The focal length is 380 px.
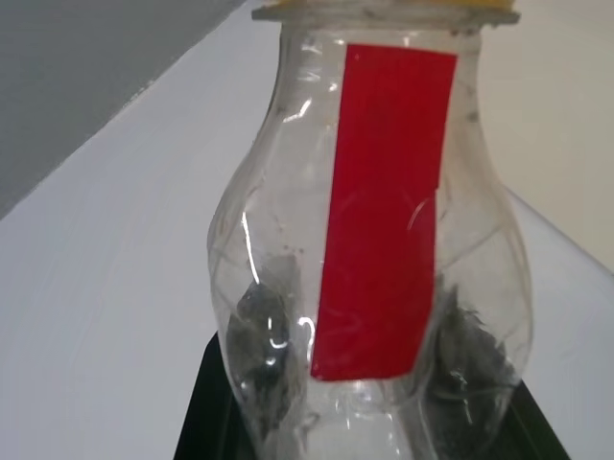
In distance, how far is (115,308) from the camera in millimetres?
424

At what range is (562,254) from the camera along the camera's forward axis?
46.7cm

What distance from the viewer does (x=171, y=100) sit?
1.653ft

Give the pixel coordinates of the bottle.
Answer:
(373, 240)

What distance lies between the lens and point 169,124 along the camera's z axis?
1.604 feet

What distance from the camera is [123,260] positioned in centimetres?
43.9

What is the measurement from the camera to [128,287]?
16.82 inches

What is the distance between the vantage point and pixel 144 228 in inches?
17.48

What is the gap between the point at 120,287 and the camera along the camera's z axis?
0.43 m

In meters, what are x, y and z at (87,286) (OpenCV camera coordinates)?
(-0.255, 0.063, 0.438)

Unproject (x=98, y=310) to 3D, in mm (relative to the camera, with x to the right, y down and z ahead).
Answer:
(-237, 90, 427)
